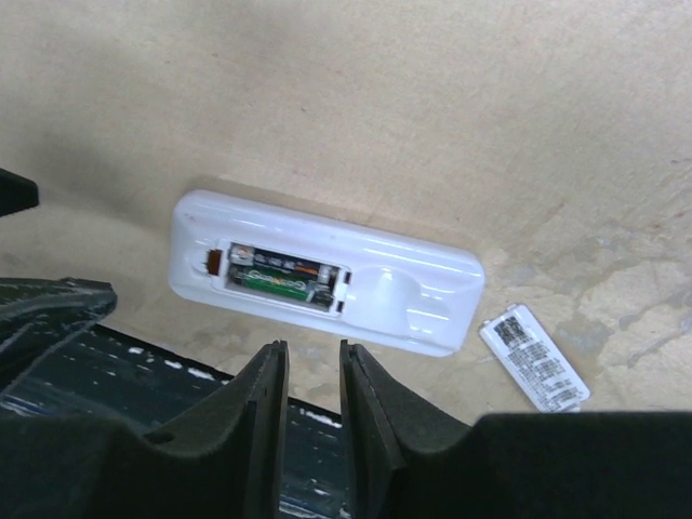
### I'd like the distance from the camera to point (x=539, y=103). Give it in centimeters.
Its depth is about 18 centimeters.

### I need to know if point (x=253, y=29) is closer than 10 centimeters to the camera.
no

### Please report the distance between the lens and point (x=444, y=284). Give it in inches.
8 inches from the camera.

